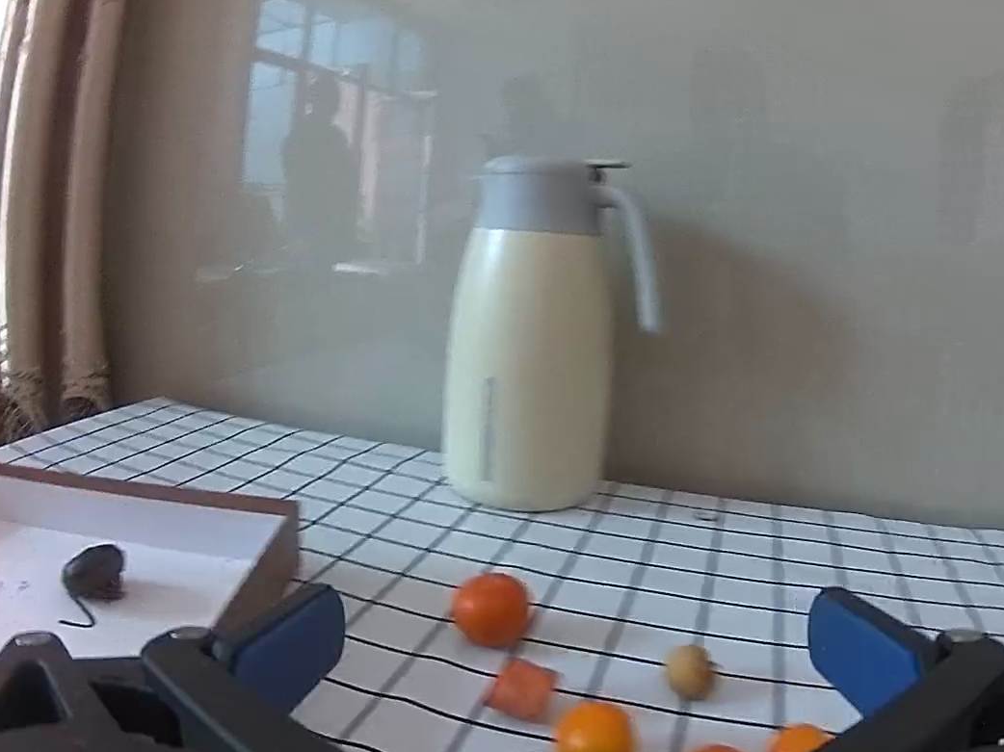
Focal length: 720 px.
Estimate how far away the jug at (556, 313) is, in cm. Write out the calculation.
True size ≈ 27.6 cm
Endpoints: (535, 511), (573, 159)
Apparent size = √((573 - 535)² + (511 - 159)²) = 354 px
Distance = focal length × true size / apparent size = 720 × 27.6 / 354 = 56.1 cm
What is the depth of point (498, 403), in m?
0.546
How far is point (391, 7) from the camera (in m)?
0.641
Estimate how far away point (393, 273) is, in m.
0.698
